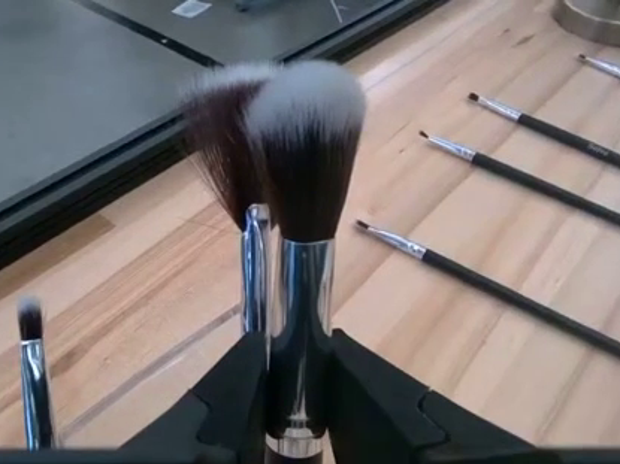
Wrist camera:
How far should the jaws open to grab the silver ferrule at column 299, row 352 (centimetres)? 1.1 centimetres
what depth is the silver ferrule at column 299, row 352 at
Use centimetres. 9.0 centimetres
